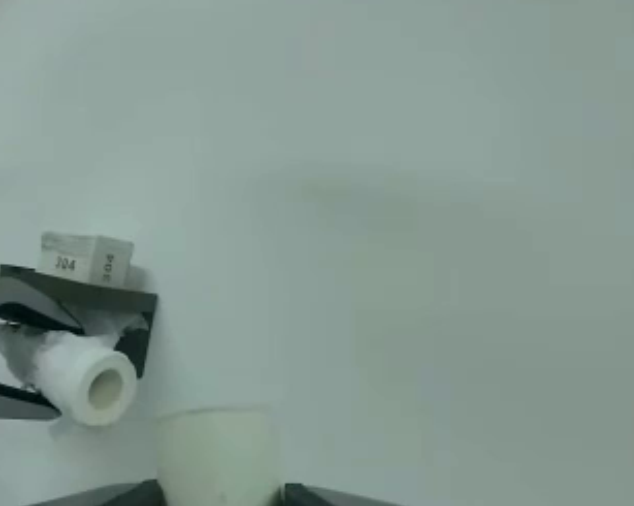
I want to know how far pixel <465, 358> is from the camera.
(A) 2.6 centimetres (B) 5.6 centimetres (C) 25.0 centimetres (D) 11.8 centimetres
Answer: C
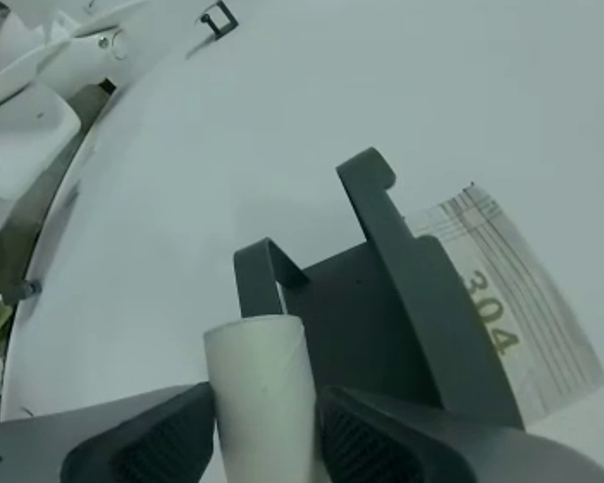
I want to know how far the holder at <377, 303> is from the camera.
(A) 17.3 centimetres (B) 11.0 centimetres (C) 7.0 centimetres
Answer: A
